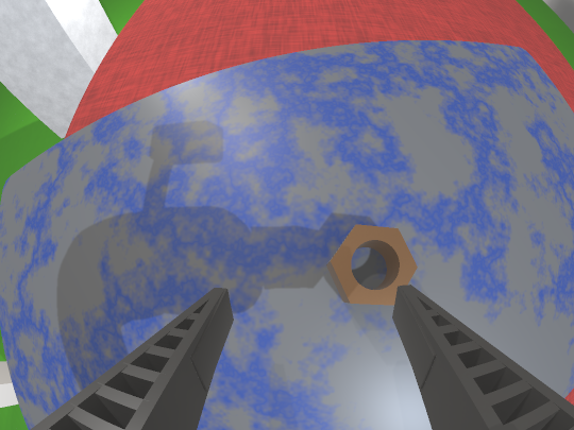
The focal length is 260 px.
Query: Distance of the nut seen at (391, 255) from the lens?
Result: 5.0 inches
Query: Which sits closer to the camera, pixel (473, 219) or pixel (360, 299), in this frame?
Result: Pixel (360, 299)
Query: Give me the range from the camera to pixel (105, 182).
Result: 6.5 inches
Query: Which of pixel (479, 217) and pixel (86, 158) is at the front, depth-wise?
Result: Pixel (479, 217)
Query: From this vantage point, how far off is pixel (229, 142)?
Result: 6.6 inches
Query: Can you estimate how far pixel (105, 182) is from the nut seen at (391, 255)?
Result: 7.8 inches
